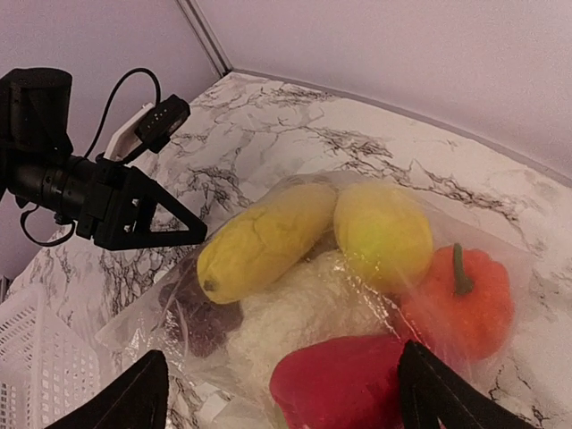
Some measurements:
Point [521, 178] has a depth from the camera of 22.6cm.
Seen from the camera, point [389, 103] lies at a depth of 36.1cm.
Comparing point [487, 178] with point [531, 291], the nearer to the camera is point [531, 291].
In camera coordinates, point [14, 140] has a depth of 19.2cm.
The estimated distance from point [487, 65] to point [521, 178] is 11.1cm.
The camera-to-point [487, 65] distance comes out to 22.2cm.
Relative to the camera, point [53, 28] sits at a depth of 40.1cm.
